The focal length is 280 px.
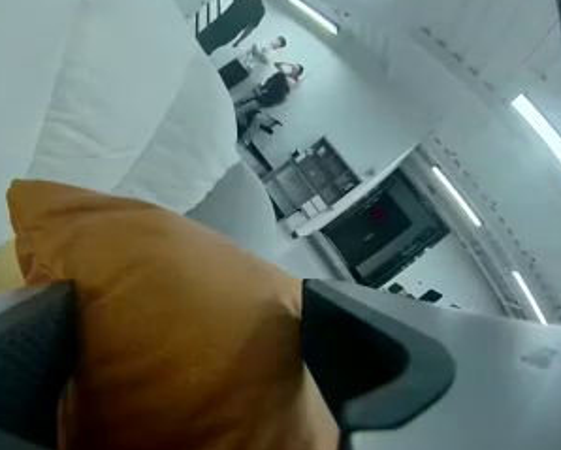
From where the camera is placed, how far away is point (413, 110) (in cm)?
414.1

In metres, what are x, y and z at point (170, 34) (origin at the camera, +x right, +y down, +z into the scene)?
(-0.143, -0.265, 0.316)

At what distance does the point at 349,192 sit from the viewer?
13.815 ft

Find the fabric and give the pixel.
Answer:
(151, 260)

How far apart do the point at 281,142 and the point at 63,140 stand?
14.218 feet

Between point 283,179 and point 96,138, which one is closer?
point 96,138

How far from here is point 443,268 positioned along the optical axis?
18.010ft

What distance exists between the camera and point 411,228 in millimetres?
5542

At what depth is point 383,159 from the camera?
13.871 feet

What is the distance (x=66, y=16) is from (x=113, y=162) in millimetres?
199

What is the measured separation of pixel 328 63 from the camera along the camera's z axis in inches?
169.58

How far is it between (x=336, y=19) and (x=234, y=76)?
2.03 m

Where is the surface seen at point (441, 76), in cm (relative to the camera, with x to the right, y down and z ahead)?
(208.9, -166.5, 317.2)

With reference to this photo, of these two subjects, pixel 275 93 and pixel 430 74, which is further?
pixel 275 93

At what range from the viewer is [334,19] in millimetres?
4137

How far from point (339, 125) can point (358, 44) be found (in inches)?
58.39

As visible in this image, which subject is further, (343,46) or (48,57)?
(343,46)

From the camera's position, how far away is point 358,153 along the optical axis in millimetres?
4266
